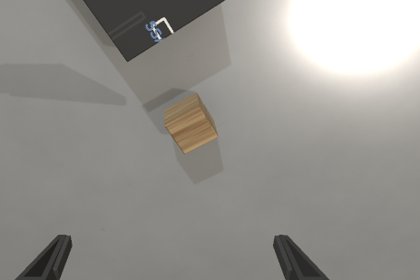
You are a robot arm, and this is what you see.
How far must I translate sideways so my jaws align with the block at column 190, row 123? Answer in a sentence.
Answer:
The left/right gap between the gripper fingers and the block at column 190, row 123 measures 1 centimetre right.
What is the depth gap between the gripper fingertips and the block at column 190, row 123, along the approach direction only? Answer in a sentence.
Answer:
The block at column 190, row 123 lies ahead of the gripper tips, along the gripper axis, by 9 centimetres.
